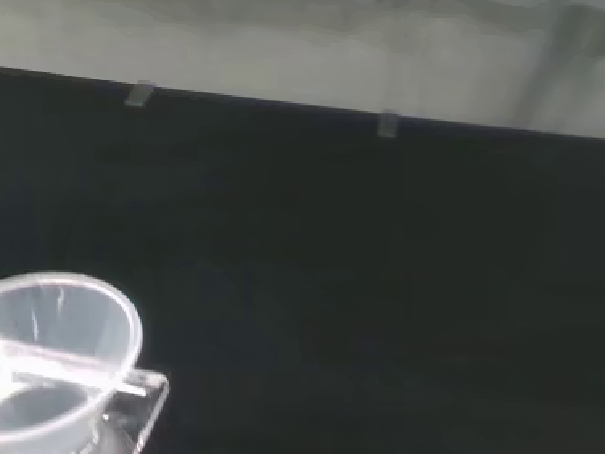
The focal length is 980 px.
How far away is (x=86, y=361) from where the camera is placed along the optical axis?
1.351 ft

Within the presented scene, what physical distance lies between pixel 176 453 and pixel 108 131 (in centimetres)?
39.0

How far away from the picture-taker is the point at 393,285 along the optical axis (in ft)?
2.483

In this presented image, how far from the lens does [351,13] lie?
3.862 feet

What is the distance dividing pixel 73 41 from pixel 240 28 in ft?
0.756

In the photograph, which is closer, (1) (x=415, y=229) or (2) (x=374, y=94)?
(1) (x=415, y=229)

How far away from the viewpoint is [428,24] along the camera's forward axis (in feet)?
3.838

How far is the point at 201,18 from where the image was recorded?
1.222 metres

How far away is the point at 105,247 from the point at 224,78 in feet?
1.785

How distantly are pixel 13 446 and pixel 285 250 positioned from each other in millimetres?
438

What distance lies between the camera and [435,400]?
663 millimetres

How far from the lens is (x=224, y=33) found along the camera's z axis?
48.45 inches

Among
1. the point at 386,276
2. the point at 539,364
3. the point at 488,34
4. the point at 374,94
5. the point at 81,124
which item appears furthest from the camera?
the point at 374,94

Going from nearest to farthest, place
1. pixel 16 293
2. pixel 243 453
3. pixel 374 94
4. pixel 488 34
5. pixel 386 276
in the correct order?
pixel 16 293 < pixel 243 453 < pixel 386 276 < pixel 488 34 < pixel 374 94

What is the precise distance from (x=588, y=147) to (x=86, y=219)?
472mm

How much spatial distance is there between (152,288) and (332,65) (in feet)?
1.877

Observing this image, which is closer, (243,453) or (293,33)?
(243,453)

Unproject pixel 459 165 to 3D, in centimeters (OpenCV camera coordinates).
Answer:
(14.4, -5.7, 89.9)

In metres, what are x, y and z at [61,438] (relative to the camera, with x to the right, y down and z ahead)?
(-0.089, 0.078, 0.363)

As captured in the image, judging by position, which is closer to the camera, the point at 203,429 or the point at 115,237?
the point at 203,429

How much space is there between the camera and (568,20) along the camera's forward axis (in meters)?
1.134

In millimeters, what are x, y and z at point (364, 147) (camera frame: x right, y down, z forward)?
(58, -74, 916)

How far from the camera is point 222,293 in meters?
0.739
